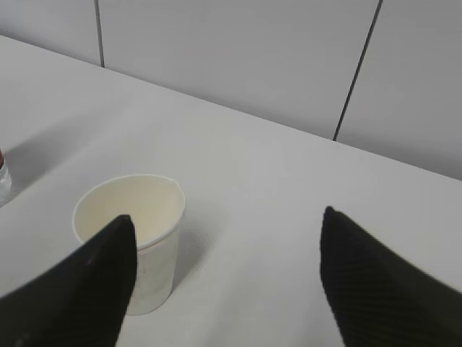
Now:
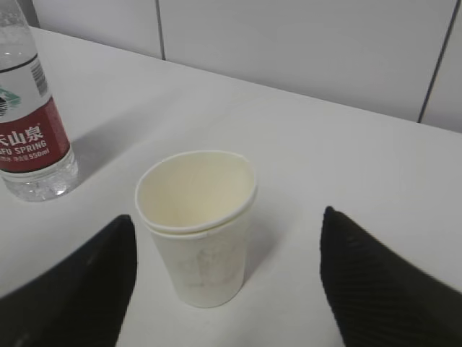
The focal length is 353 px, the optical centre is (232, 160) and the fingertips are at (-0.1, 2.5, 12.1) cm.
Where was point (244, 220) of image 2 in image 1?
[173, 238]
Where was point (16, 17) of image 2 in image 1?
out of view
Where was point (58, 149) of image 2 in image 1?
out of view
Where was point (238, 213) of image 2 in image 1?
[168, 233]
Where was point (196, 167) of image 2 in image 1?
[131, 189]
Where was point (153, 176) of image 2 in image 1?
[90, 200]
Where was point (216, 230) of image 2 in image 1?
[149, 250]
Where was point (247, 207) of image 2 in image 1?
[177, 227]
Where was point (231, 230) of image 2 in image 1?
[162, 248]
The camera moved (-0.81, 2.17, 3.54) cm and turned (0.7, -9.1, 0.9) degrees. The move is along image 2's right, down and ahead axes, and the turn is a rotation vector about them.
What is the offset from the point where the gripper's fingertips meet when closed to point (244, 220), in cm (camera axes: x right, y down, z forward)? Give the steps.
Match in image 1: (173, 238)
Lens distortion: small
Corrected for the turn = (173, 238) rotated by (-0.7, 9.1, -0.9) degrees = (231, 242)
Shift in y = 242 − 220 = 22 px
Pixels from centre = 242 − 160 = 82 px
Depth = (focal length × move down − pixels from centre × move ahead) ÷ shift = (353 × 2.17 − 82 × 3.54) ÷ 22 = (766.01 − 290.28) ÷ 22 = 475.73 ÷ 22 = 21.6 cm
Right of the camera = (x − centre x) × depth ÷ focal length = (244 − 232) × 21.6 ÷ 353 = 0.7 cm
Down from the camera = (y − centre y) × depth ÷ focal length = (220 − 160) × 21.6 ÷ 353 = 3.7 cm
From the fingertips = (right, down, depth) − fingertips = (0.7, 3.7, 21.6) − (-0.1, 2.5, 12.1) = (0.8, 1.2, 9.5) cm
Would the fingertips close on that exact spot? no
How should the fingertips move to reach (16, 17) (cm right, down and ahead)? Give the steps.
Match in image 1: out of view, so can't triangulate
Depth by eye ≈ 26.3 cm
Right of the camera ≈ -15.9 cm
Down from the camera ≈ -10.5 cm
From the fingertips = (right, down, depth) − fingertips = (-15.9, -10.5, 26.3) − (-0.1, 2.5, 12.1) = (-15.8, -13.0, 14.2) cm
Would the fingertips close on that exact spot? no
